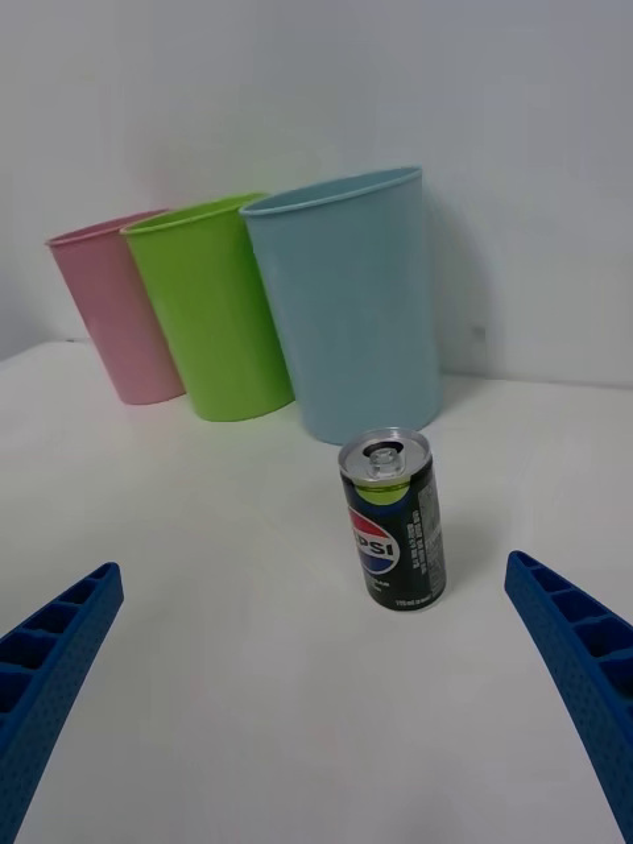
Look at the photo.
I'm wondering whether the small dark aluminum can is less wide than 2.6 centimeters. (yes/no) No
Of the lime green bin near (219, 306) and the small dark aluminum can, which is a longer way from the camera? The lime green bin
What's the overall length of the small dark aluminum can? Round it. 11 centimeters
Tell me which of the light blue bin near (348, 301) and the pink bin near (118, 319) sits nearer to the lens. The light blue bin
